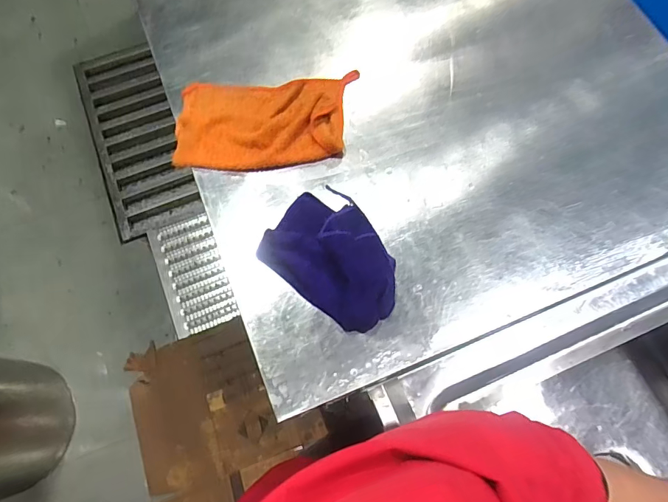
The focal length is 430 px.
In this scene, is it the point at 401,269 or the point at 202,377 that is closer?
the point at 401,269

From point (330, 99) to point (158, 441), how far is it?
107.9 centimetres

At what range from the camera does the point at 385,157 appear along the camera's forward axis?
0.643 metres

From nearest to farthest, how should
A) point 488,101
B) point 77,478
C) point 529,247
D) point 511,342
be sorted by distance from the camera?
point 511,342 < point 529,247 < point 488,101 < point 77,478

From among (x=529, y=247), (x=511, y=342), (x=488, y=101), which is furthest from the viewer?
(x=488, y=101)

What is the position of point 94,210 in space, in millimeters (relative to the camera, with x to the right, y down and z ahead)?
(-818, -139, 1473)

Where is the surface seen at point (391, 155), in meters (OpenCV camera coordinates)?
(0.086, -0.142, 0.644)

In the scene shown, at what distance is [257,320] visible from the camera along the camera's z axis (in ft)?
1.846

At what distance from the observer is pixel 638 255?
59.1 cm

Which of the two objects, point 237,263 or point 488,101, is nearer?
point 237,263

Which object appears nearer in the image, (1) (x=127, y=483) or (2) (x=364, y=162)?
(2) (x=364, y=162)

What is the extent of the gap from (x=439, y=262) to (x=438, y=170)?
14.4 cm

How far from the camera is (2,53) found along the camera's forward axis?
1661 mm

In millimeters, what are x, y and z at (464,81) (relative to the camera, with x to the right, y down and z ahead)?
(212, -274, 700)

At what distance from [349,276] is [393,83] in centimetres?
34.1

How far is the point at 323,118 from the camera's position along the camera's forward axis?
25.61 inches

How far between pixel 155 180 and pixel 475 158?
4.005ft

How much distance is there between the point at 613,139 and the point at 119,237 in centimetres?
137.4

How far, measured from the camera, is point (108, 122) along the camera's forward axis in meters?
1.605

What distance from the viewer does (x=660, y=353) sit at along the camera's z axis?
2.395ft

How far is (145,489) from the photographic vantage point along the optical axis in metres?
1.221

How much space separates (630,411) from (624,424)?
2.5 cm

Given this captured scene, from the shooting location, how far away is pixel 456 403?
0.543 m
